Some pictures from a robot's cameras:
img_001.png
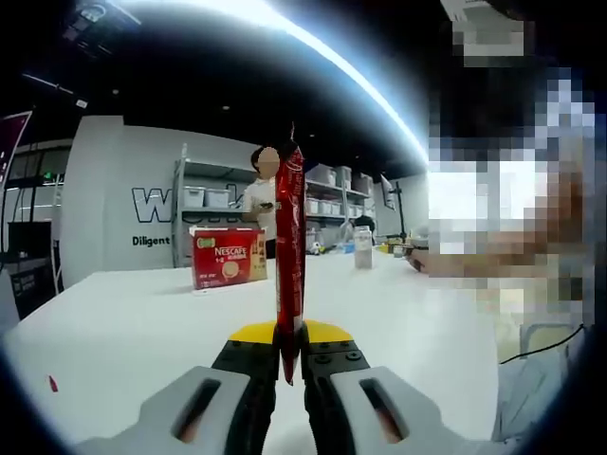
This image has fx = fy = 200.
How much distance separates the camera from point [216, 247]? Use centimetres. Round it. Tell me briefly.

54 cm or so.

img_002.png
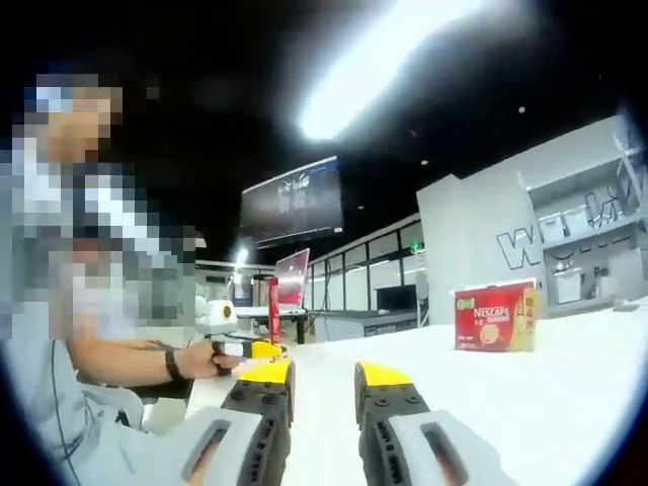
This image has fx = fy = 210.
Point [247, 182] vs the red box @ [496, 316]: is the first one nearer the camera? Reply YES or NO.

NO

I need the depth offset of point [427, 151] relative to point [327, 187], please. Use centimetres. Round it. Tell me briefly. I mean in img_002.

The gap is 134 cm.

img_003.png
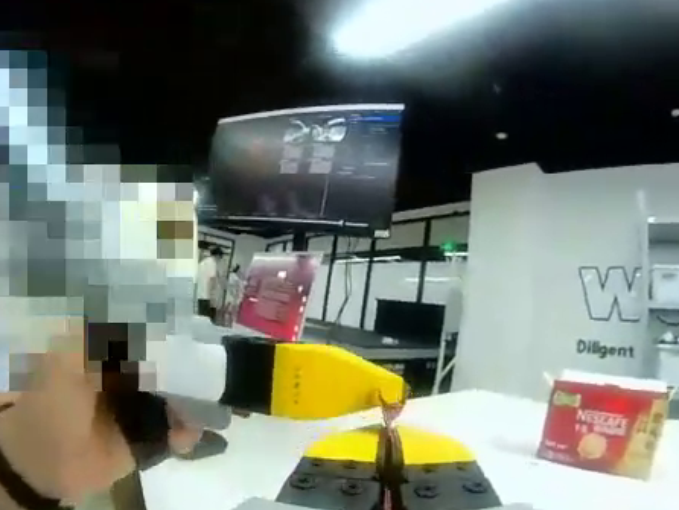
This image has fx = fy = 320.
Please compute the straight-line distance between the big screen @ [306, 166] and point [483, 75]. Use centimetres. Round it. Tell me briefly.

Close to 178 cm.

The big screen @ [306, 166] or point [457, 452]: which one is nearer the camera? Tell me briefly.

Point [457, 452] is the nearer one.

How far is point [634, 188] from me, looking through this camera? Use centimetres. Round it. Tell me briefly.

I'd say 186 cm.

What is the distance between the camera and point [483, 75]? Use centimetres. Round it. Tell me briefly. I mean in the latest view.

It's roughly 181 cm from the lens.

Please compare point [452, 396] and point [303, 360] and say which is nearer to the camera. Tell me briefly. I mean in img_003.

Should be point [303, 360].

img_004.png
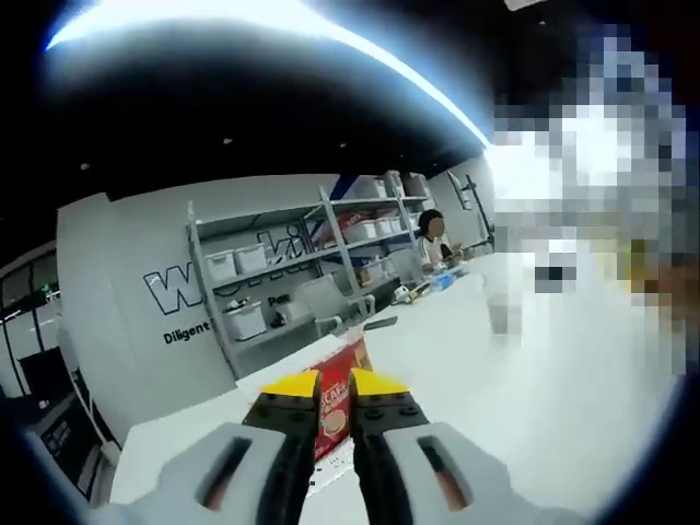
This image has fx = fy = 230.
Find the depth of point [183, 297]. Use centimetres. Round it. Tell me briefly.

Approximately 197 cm.

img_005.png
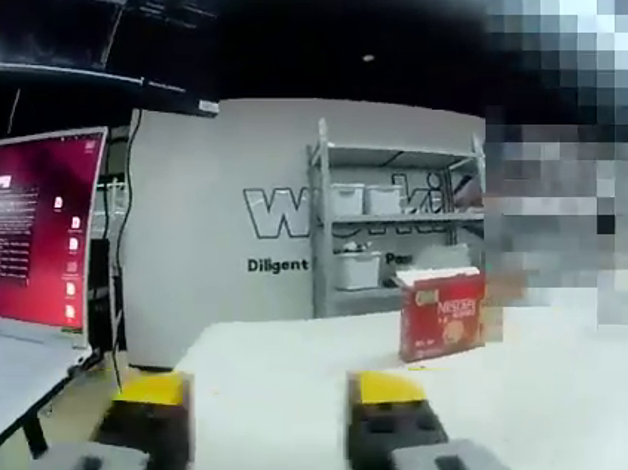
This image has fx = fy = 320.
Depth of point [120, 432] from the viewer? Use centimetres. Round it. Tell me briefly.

Point [120, 432] sits about 6 cm away.

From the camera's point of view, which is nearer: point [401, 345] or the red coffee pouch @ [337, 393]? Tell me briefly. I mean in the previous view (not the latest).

It's the red coffee pouch @ [337, 393].

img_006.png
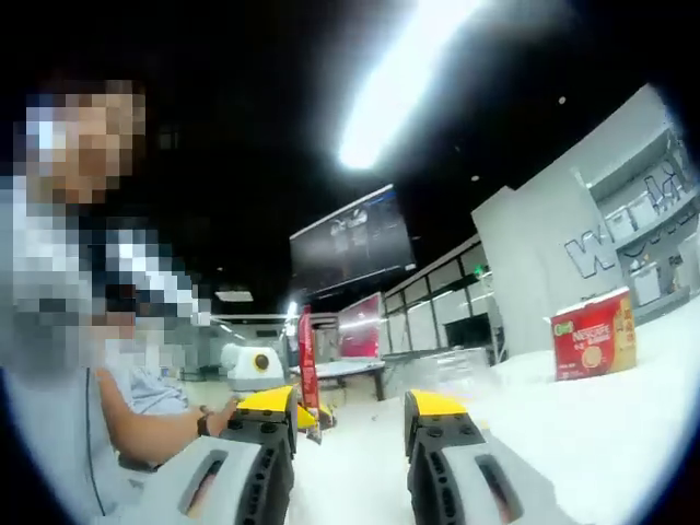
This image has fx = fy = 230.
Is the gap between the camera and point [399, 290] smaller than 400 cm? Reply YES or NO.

NO

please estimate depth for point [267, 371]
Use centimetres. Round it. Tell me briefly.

Estimated at 30 cm.

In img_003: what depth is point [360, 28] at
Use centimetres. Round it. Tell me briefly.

About 151 cm.

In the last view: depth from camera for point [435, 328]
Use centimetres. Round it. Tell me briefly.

Roughly 452 cm.

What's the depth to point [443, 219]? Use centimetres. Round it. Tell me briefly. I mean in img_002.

Estimated at 263 cm.

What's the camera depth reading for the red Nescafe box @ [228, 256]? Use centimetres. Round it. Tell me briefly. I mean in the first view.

Roughly 57 cm from the viewpoint.

